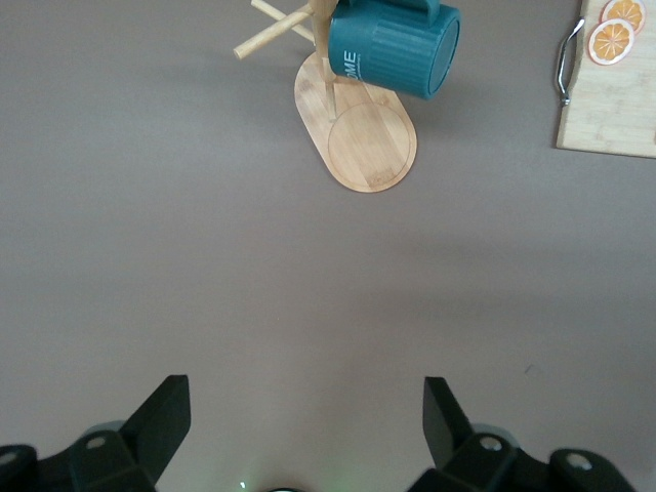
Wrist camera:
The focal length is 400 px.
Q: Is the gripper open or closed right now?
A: The gripper is open, with its two black fingers spread wide apart.
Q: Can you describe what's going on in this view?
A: A wooden stand with a teal mug on it sits near the top of a plain grey surface, and part of a light wooden board with a metal handle and orange citrus slices shows in the upper right corner. Two black gripper fingers reach in from the bottom, with nothing held between them.
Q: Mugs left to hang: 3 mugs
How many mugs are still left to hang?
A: 3 mugs
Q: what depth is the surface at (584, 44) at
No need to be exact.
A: 22 inches
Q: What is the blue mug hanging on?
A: A wooden mug stand
